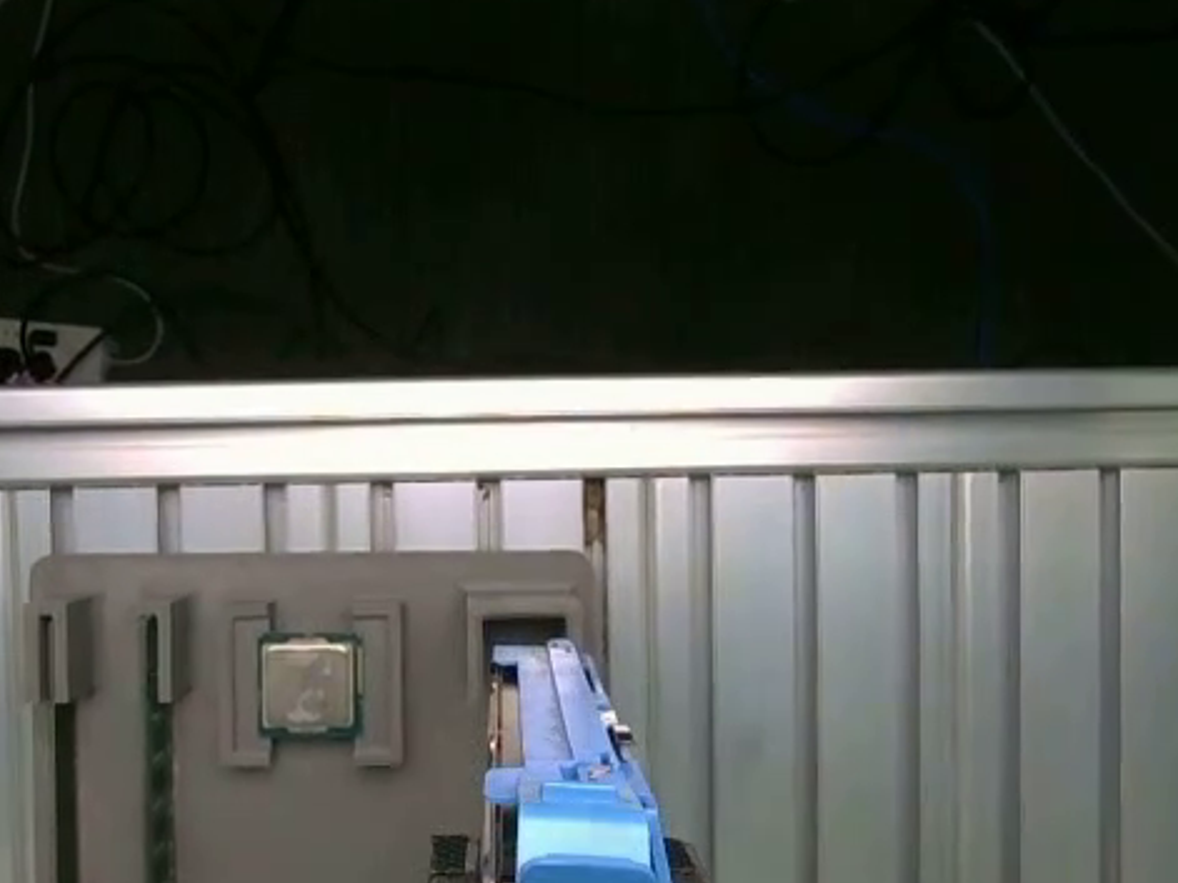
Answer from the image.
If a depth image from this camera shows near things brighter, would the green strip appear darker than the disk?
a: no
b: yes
b: yes
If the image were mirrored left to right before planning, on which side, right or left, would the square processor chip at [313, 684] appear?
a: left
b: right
b: right
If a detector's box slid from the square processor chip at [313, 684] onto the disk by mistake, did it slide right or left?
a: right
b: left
a: right
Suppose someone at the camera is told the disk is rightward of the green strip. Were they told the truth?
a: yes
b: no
a: yes
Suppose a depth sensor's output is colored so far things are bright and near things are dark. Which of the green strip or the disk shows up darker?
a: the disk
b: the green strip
a: the disk
